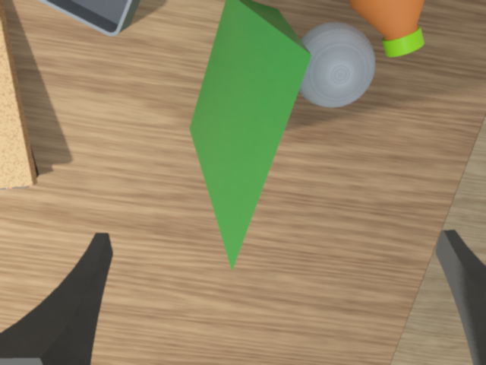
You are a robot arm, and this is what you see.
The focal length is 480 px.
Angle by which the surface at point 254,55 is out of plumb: 12 deg
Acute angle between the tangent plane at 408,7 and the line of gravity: 58 deg
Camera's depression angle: 65 deg
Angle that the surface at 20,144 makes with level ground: 11 deg
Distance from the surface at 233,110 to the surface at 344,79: 96 mm
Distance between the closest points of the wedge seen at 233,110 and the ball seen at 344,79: 19 mm
